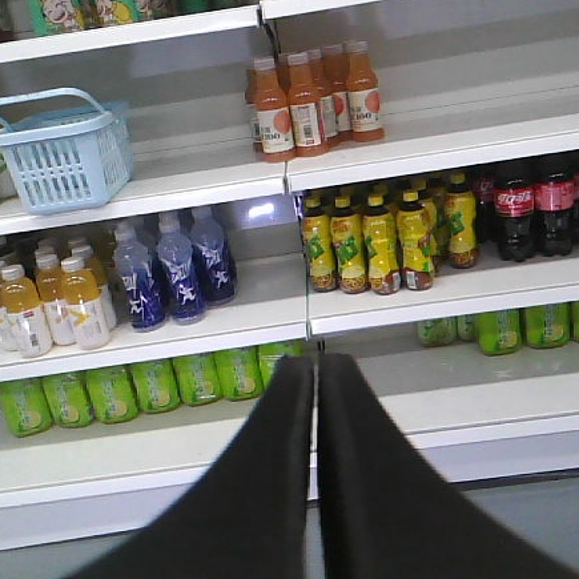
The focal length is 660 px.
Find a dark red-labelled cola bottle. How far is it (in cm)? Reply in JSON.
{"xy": [514, 179], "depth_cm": 134.2}
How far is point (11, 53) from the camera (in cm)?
109.7
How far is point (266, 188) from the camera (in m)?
1.19
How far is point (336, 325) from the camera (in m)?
1.28
